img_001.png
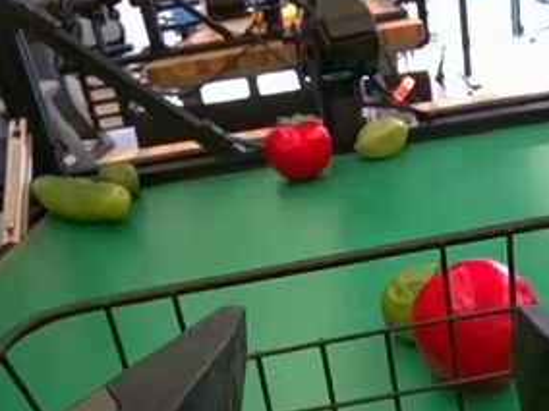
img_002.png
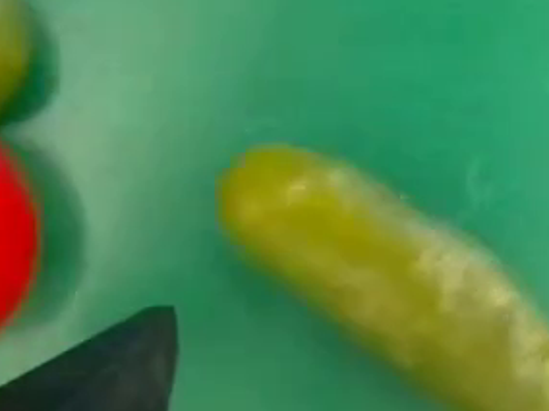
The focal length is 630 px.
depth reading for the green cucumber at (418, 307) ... 0.176 m
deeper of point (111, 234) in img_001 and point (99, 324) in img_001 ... point (111, 234) in img_001
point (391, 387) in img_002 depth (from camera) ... 0.223 m
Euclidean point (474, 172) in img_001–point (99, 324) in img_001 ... 0.375 m
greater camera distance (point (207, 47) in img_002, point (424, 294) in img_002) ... point (207, 47) in img_002
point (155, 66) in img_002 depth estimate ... 0.218 m
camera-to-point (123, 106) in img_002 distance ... 0.216 m
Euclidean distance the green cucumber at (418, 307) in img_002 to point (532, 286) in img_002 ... 0.081 m
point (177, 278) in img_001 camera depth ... 0.526 m
